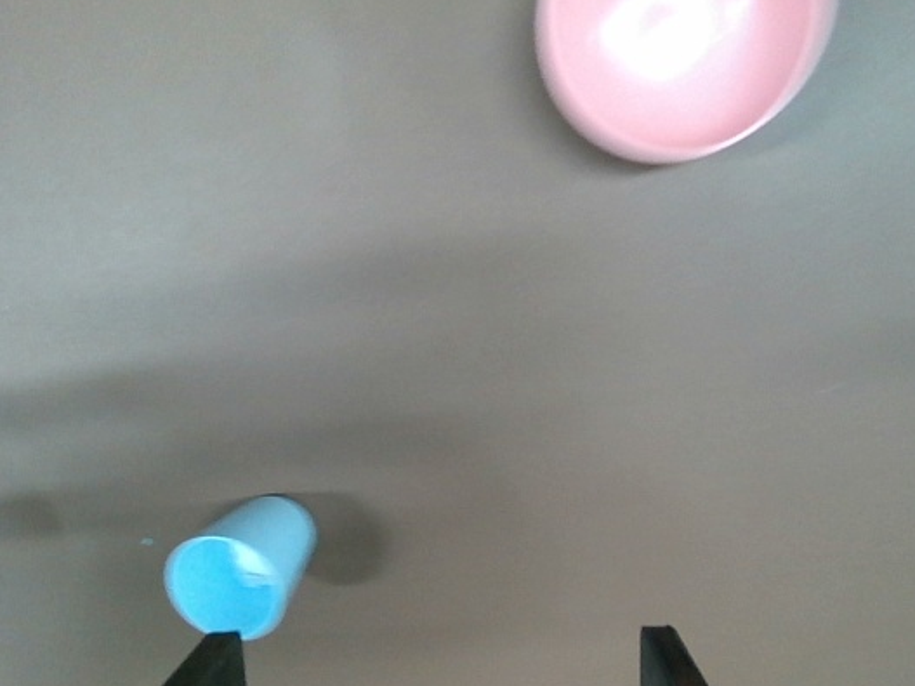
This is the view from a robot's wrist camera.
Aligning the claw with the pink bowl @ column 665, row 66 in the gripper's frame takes 11 centimeters right and 21 centimeters up.
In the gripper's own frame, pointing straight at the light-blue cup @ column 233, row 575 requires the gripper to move down.
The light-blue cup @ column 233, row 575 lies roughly 33 centimeters from the fingertips.
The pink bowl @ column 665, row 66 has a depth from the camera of 37 centimeters.
